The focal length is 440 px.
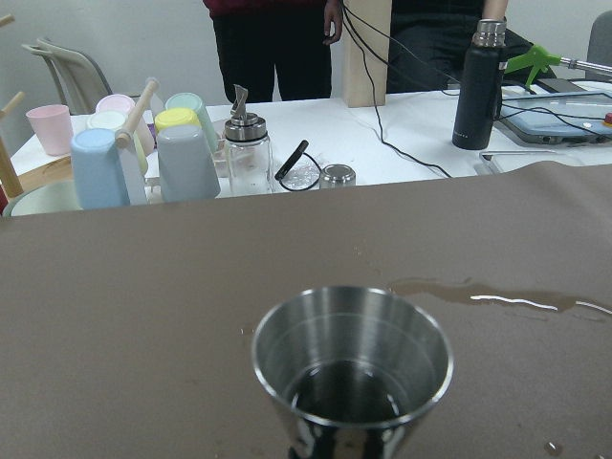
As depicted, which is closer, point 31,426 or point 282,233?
point 31,426

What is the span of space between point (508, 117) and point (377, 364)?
87.2 centimetres

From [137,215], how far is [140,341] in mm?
190

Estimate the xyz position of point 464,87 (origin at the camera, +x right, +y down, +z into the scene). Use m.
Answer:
(0.296, -0.271, 0.833)

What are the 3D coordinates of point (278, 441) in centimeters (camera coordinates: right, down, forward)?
(-1.7, 12.5, 26.7)

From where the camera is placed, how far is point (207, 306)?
1.198 feet

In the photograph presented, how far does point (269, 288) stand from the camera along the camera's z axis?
382 mm

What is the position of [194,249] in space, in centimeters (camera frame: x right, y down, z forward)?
(-10.9, 1.6, 43.2)

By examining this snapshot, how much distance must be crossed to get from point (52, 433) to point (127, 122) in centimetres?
35.6

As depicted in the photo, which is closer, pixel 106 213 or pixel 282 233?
pixel 282 233

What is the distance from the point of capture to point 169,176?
0.536m

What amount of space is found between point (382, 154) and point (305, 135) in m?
0.184

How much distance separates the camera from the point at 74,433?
0.273m

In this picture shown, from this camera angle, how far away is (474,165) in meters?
0.811

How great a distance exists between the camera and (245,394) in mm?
295

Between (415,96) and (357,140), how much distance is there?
345 millimetres

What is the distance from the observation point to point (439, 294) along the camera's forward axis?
1.220 feet

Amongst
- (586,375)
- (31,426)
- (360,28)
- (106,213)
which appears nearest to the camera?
(31,426)

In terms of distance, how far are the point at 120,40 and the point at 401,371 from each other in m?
2.302

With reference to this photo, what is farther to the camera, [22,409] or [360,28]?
[360,28]

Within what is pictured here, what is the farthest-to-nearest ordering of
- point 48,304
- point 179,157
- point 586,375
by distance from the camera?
point 179,157, point 48,304, point 586,375

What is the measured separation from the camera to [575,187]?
506mm

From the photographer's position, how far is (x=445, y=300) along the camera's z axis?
1.198ft
